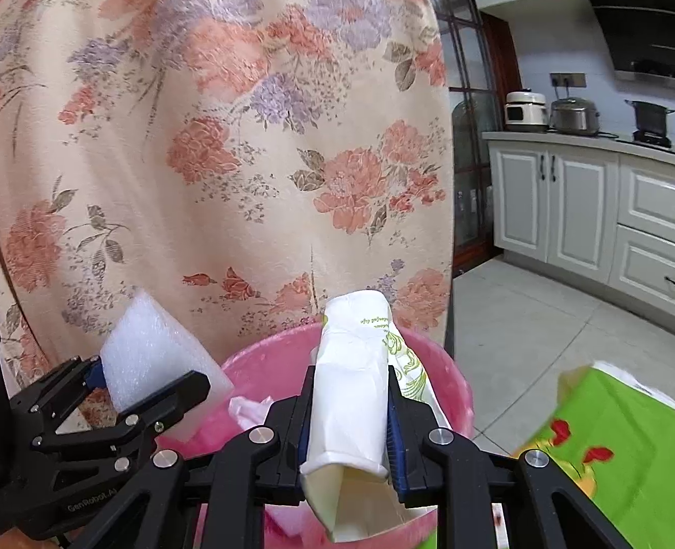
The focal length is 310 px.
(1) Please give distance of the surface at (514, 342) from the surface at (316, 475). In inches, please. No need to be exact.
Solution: 52
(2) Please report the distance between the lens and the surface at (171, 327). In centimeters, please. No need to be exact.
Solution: 15
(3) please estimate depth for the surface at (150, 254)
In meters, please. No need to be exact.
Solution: 0.31
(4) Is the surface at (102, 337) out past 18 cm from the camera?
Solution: yep
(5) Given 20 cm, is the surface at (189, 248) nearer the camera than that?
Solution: nope
